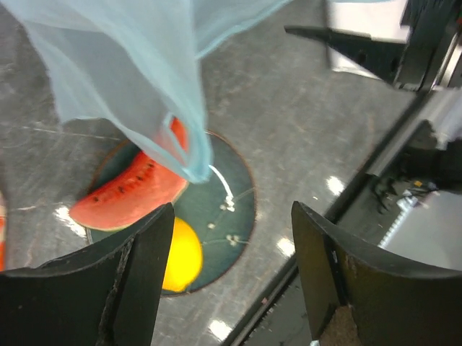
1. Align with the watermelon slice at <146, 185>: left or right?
left
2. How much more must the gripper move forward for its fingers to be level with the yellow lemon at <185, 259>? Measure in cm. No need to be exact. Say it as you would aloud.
four centimetres
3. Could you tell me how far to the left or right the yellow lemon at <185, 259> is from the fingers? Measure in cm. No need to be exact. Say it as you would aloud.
left by five centimetres
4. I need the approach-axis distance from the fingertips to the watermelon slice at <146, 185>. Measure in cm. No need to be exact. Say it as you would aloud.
ten centimetres
